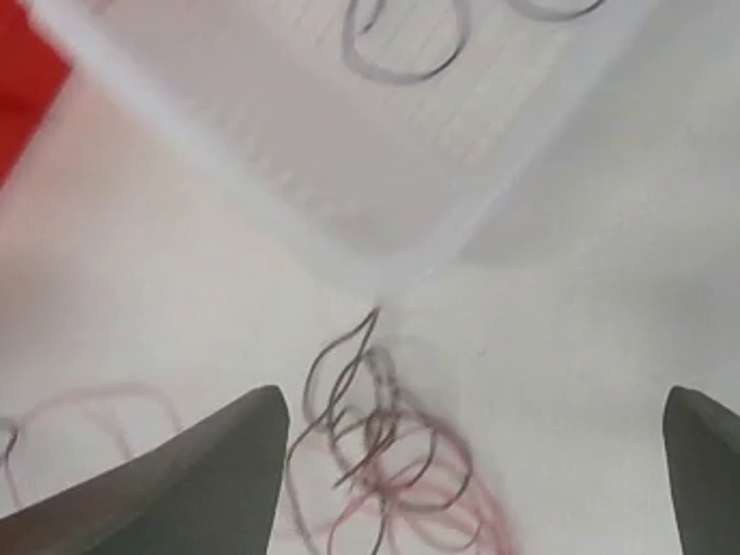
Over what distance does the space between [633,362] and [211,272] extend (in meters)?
0.219

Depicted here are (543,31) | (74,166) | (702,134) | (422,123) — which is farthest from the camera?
(74,166)

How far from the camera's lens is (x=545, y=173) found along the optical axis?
363 millimetres

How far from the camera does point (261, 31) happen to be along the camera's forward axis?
0.419 meters

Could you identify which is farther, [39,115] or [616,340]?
[39,115]

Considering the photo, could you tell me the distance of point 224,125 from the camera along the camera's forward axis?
1.075 ft

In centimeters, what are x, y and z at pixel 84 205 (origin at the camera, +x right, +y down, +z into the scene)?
(-15.4, -3.9, 48.3)

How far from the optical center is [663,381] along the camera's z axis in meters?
0.337

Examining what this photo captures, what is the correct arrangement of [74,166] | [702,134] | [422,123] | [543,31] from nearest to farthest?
[702,134], [543,31], [422,123], [74,166]

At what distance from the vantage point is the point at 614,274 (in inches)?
13.69

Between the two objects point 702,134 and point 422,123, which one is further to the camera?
point 422,123

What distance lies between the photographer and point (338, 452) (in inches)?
16.06

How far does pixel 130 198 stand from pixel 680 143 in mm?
288

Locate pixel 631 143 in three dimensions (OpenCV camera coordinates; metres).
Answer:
(0.110, -0.057, 0.346)

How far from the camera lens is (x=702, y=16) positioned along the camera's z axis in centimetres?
33.3

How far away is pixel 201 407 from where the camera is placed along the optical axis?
0.446m

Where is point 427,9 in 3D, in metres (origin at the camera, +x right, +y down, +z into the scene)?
(0.027, -0.121, 0.383)

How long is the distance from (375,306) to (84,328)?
0.586ft

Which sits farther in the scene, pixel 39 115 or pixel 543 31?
pixel 39 115

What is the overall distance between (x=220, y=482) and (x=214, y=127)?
0.225 metres

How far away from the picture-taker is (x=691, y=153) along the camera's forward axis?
13.14 inches

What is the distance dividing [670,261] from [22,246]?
361 mm

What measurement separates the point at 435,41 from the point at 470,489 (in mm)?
203
